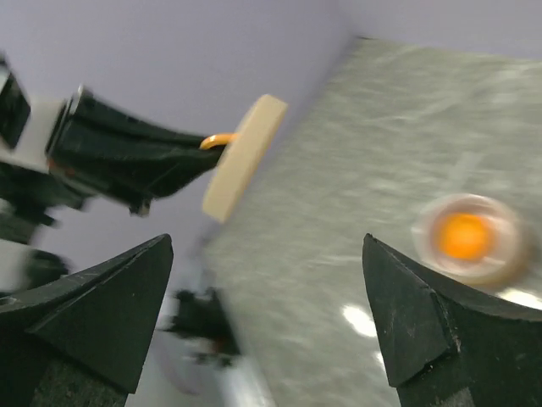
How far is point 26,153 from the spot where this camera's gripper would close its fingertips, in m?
0.211

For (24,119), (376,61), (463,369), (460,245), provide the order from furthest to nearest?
1. (376,61)
2. (460,245)
3. (24,119)
4. (463,369)

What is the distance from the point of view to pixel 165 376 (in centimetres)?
79.4

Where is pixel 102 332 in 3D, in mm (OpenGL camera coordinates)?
(-49, -36, -92)

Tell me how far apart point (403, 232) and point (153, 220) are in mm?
655

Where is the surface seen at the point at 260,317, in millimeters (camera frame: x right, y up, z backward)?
(-35, -237, -683)

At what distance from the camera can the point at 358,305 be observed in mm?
539

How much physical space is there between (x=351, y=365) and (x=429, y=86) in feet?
1.679

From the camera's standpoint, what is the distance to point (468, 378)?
66 millimetres

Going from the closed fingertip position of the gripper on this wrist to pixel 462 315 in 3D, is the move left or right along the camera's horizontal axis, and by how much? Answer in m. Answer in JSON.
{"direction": "right", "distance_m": 0.044}

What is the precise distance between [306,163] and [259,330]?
1.255 feet

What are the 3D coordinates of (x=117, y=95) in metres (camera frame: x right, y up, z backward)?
(-0.351, 0.233, -0.727)

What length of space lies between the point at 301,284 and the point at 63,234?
608 mm

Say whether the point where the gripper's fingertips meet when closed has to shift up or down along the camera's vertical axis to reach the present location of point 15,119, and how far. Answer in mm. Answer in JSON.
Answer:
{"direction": "up", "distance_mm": 78}

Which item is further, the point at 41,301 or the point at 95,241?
the point at 95,241

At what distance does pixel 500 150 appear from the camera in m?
0.481

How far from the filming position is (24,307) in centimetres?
7.0

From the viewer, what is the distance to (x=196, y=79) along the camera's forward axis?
773mm

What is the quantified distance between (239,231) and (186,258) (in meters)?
0.240

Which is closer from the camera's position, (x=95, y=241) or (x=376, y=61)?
(x=376, y=61)

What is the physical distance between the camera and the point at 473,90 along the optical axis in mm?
553

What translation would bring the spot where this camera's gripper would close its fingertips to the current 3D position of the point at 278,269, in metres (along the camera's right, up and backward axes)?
(0.007, -0.124, -0.557)

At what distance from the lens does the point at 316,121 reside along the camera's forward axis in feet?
2.718

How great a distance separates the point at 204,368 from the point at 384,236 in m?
0.500

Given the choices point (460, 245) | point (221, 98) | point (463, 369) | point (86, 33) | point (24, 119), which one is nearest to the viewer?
point (463, 369)

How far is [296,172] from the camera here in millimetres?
797

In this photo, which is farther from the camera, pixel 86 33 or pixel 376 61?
pixel 376 61
